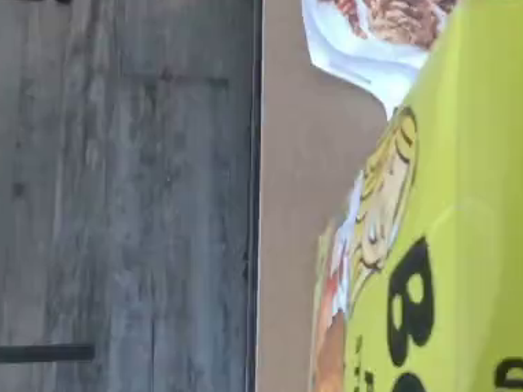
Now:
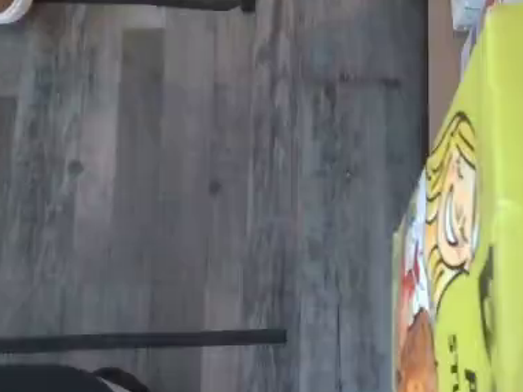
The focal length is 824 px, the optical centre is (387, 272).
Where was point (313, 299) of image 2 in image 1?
[126, 311]
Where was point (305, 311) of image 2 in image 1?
[116, 325]
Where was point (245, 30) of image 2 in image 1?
[58, 22]
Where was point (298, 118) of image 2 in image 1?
[115, 117]
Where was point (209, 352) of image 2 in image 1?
[5, 370]
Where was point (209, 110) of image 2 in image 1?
[15, 106]
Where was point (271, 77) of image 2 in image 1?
[86, 73]
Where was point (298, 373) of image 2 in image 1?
[106, 391]
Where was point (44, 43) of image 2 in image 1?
out of view
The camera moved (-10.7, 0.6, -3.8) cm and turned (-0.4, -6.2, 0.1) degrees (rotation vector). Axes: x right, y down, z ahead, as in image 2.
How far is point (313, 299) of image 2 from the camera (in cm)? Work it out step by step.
Same point in image 1: (126, 311)
Lens distortion: small
Without the rotation = (126, 311) rotated by (0.4, 6.2, -0.1) degrees = (221, 305)
Shift in x = 221 − 313 = -92 px
Pixels from centre = 221 − 387 = -166 px
Depth = (focal length × move right − pixels from centre × move ahead) ÷ shift = (824 × (-10.7) − (-166) × (-3.8)) ÷ (-92) = (-8816.8 − 630.8) ÷ (-92) = -9447.6 ÷ (-92) = 102.7 cm
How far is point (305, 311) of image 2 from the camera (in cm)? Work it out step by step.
Same point in image 1: (116, 325)
Lens distortion: small
Without the rotation = (116, 325) rotated by (0.4, 6.2, -0.1) degrees = (212, 318)
Shift in x = 212 − 305 = -93 px
Pixels from centre = 212 − 387 = -175 px
Depth = (focal length × move right − pixels from centre × move ahead) ÷ shift = (824 × (-10.7) − (-175) × (-3.8)) ÷ (-93) = (-8816.8 − 665) ÷ (-93) = -9481.8 ÷ (-93) = 102.0 cm
